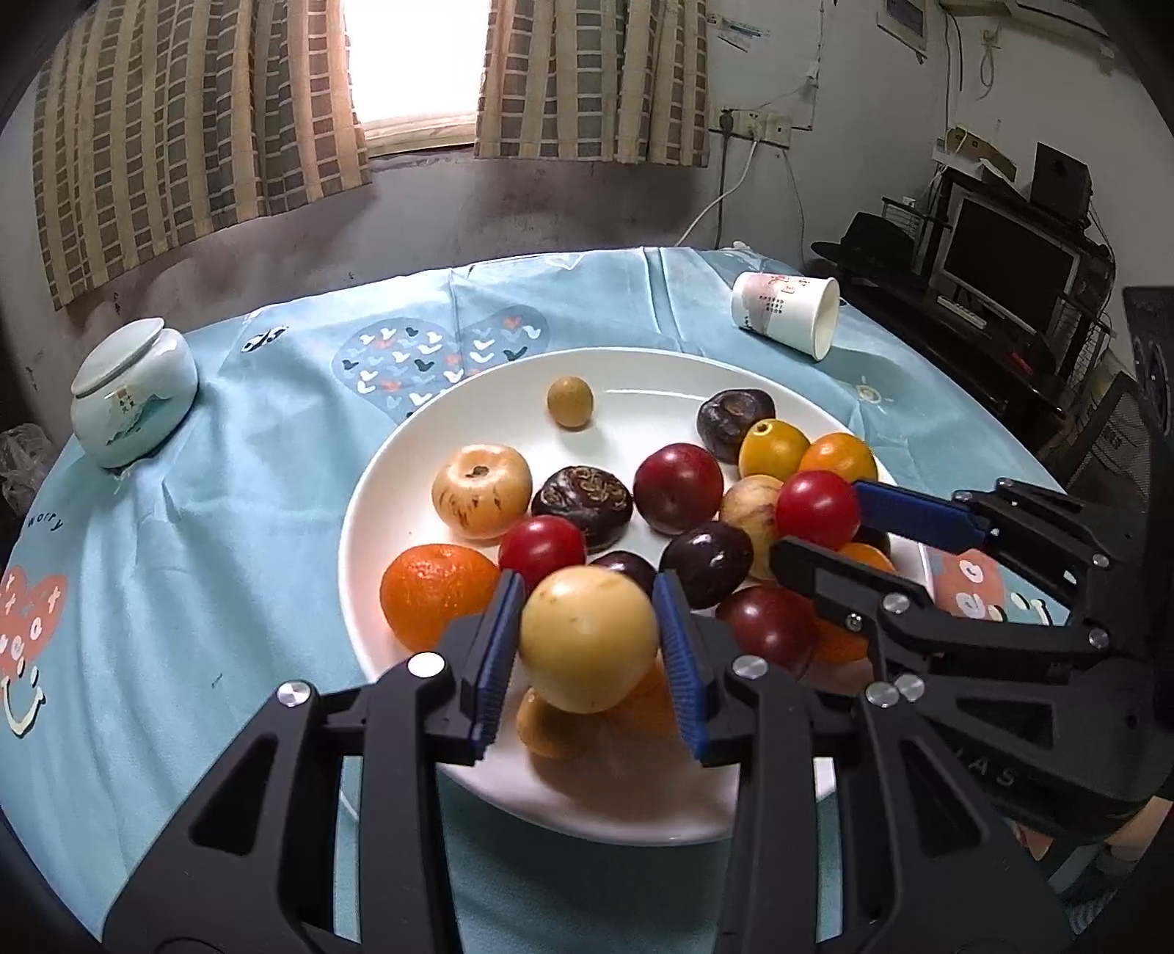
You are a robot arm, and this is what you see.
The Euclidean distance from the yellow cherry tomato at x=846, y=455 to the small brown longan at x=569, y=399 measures 0.144 meters.
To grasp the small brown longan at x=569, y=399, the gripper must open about 0.025 meters.
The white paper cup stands 0.051 meters high.
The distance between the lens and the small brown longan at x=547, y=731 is 0.113 meters.
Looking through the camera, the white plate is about 0.112 meters away.
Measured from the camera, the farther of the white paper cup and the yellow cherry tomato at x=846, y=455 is the white paper cup.
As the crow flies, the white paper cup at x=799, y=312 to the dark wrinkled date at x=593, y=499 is 0.251 meters.
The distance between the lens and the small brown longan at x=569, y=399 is 0.244 meters.
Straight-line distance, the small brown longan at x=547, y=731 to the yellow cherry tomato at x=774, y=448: 0.152 meters.
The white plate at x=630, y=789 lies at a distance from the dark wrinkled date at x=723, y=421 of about 0.183 meters.
